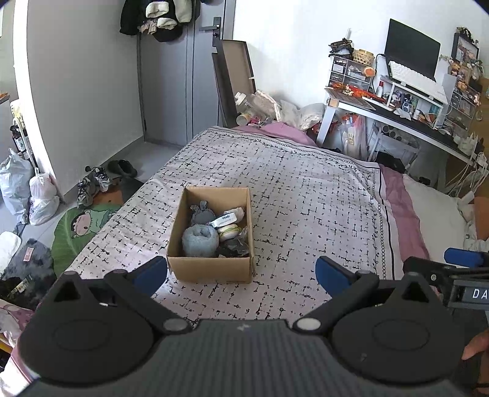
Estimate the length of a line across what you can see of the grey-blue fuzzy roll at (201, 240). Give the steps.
Physical size ≈ 7.4 cm
Edge pixels: (181, 240), (218, 240)
Size in the image = 218 - 181 = 37 px
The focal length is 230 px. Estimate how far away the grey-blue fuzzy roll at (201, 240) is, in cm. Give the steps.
Depth = focal length * physical size / size in the image = 230 * 7.4 / 37 = 46.0 cm
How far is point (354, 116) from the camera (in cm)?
106.9
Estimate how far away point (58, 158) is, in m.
1.053
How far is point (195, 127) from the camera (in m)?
1.624
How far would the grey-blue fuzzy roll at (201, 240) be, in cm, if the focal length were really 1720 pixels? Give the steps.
Depth = focal length * physical size / size in the image = 1720 * 7.4 / 37 = 344.0 cm
